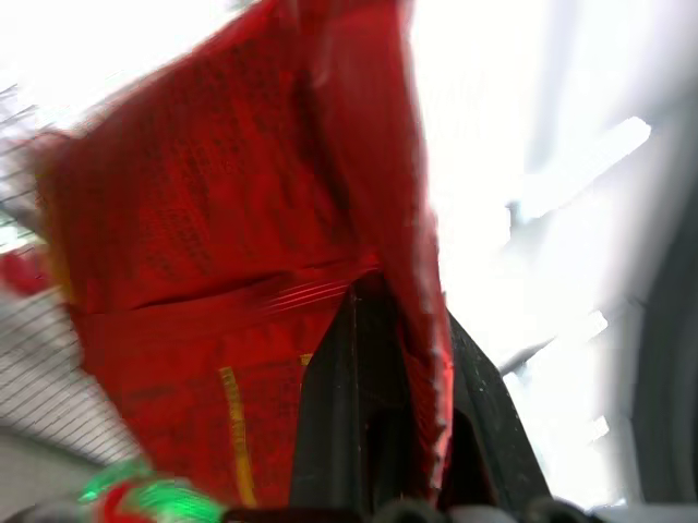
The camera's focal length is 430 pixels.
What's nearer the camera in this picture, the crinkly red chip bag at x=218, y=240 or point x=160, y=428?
The crinkly red chip bag at x=218, y=240
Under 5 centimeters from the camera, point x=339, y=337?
No
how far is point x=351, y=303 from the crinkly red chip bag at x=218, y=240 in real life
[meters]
0.044 meters
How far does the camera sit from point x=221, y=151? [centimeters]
9.7 centimeters
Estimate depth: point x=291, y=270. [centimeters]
10.2 centimeters
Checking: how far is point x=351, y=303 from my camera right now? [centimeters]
8.0 centimeters
